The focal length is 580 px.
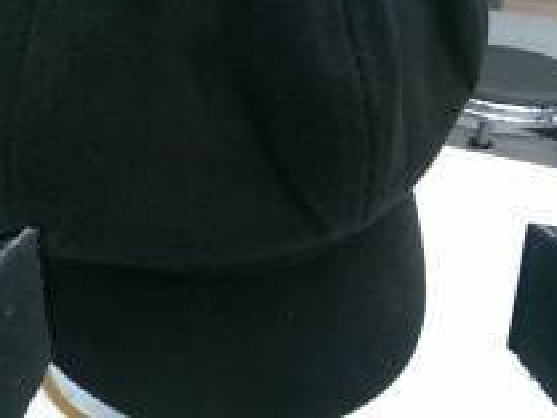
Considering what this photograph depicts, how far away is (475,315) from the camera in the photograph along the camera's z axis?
318 mm

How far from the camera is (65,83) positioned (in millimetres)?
125

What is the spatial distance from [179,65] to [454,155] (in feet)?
1.253

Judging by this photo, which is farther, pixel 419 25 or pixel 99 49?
pixel 419 25

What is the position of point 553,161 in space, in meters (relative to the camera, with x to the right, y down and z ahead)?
(0.848, -0.148, 1.901)

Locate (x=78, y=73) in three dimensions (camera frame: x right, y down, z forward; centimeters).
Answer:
(-4.4, -3.0, 12.5)

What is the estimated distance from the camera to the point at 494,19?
178.2 cm

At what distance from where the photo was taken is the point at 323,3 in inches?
5.00

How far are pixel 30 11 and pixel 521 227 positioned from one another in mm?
347

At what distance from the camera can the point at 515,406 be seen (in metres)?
0.269

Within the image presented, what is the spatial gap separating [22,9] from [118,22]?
0.021 m

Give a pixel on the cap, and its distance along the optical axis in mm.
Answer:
(150, 107), 130 mm

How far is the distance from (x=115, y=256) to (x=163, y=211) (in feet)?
0.063

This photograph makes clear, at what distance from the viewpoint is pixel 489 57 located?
3.920 ft

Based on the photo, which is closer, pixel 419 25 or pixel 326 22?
pixel 326 22

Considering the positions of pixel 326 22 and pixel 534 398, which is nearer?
pixel 326 22

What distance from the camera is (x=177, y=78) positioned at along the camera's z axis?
0.425 feet

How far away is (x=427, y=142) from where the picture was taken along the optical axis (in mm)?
170
